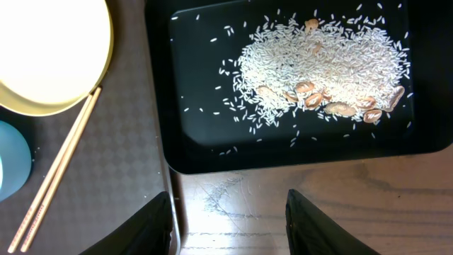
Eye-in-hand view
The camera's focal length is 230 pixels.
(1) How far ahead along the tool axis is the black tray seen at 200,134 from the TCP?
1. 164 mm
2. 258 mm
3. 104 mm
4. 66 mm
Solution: 1. 164 mm
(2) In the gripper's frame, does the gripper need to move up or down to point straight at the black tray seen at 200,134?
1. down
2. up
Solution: 1. down
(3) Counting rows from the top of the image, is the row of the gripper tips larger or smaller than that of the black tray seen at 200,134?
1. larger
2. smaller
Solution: 1. larger
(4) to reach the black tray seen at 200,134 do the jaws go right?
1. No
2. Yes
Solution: 1. No
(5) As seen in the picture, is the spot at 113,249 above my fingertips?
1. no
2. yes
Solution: 1. no
